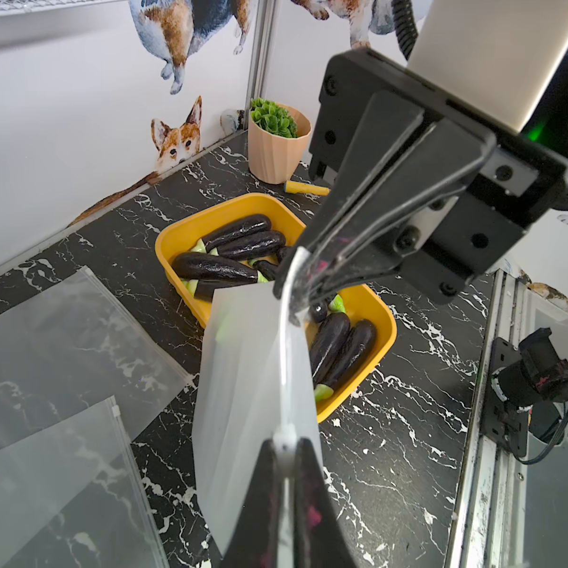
Tell me how far the end effector's fingertips are from the yellow tray located at [384, 339].
A. 26 cm
B. 43 cm
C. 16 cm
Answer: B
Please tell me the depth of the white zipper slider located at [285, 439] as seen from the camera.
A. 8 cm
B. 14 cm
Answer: A
For the hand to aim right at the white zipper slider located at [285, 439], up or down according to its camera?
A. up
B. down
Answer: A
